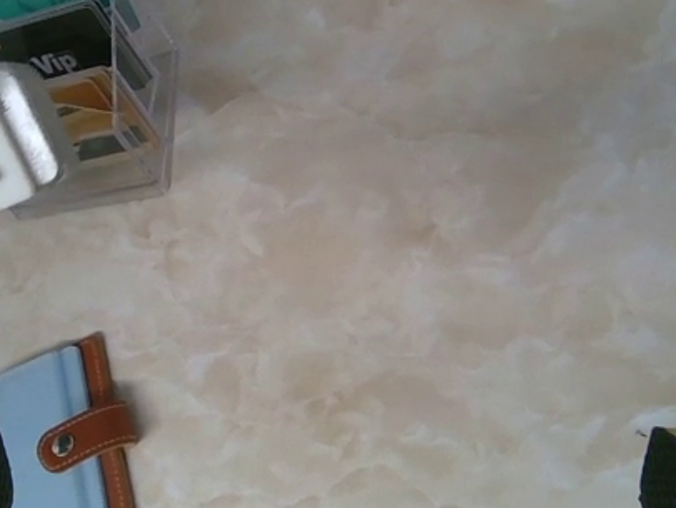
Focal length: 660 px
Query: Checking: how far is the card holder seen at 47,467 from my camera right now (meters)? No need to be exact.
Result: Roughly 0.29 meters from the viewpoint.
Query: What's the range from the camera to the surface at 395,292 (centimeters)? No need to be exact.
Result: Maybe 30 centimeters.
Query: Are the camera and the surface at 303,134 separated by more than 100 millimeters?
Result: yes
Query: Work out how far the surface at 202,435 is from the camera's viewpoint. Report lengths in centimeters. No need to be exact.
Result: I'd say 31 centimeters.
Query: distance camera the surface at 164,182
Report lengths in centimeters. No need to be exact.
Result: Somewhere near 35 centimeters.
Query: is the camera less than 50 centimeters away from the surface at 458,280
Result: yes
